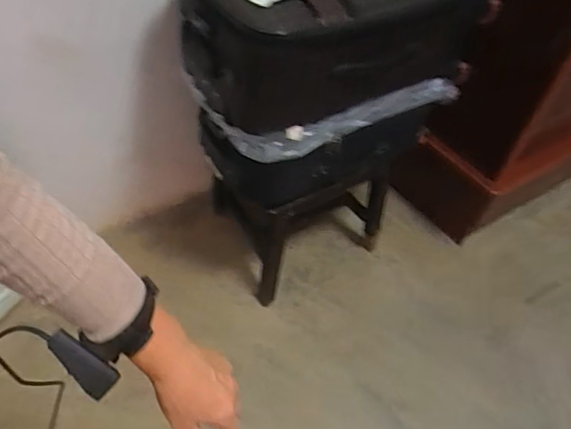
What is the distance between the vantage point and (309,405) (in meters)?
1.225

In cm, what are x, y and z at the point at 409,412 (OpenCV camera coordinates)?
(31.0, 49.7, 121.7)

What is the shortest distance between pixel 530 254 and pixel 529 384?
0.416 m

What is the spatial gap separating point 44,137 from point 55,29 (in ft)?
1.308

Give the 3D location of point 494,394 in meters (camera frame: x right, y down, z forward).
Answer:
(0.536, 0.461, 1.260)

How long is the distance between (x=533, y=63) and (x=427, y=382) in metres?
0.824

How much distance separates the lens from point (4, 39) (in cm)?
113.4

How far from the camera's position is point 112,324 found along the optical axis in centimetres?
37.1

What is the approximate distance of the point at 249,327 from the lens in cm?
132.3

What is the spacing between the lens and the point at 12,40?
44.28 inches

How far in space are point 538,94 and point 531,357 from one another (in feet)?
2.318

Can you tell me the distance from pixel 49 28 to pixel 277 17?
0.724 meters

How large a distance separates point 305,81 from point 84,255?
563 mm

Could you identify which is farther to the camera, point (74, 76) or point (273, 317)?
point (273, 317)

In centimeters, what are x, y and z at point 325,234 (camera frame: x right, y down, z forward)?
(12.9, 6.2, 151.8)

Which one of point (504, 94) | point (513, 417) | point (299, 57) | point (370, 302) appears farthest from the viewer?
point (370, 302)

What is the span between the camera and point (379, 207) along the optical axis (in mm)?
1434

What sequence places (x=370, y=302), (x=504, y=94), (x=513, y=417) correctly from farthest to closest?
(x=370, y=302)
(x=513, y=417)
(x=504, y=94)

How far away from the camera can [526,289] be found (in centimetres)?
145.6

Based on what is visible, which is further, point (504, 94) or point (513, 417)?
point (513, 417)

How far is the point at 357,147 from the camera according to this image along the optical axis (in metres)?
1.018

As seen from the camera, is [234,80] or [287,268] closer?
[234,80]

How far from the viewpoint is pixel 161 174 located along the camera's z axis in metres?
1.403
